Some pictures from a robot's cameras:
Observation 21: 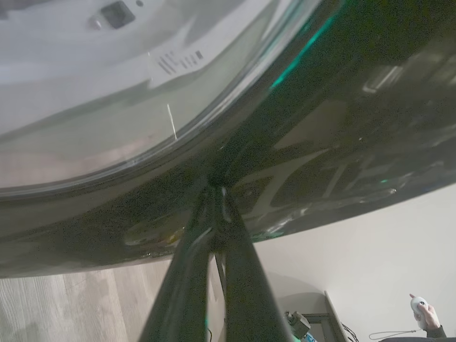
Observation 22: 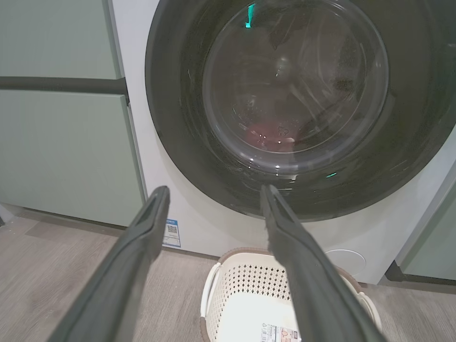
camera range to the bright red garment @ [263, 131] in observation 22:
45.6 centimeters
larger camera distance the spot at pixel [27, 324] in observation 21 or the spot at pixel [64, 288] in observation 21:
the spot at pixel [64, 288] in observation 21
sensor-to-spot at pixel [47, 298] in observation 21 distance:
58.0 centimeters
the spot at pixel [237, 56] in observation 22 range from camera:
38.3 centimeters
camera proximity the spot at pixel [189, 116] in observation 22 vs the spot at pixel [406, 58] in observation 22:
the spot at pixel [406, 58] in observation 22
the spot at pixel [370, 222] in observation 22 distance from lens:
49.2 centimeters
